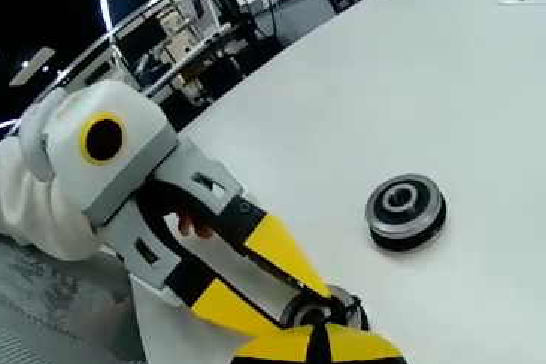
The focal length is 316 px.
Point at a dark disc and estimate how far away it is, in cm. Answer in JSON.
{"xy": [403, 210], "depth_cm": 15.1}
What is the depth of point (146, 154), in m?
0.164
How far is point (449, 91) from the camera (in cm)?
24.3
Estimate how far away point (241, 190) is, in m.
0.163
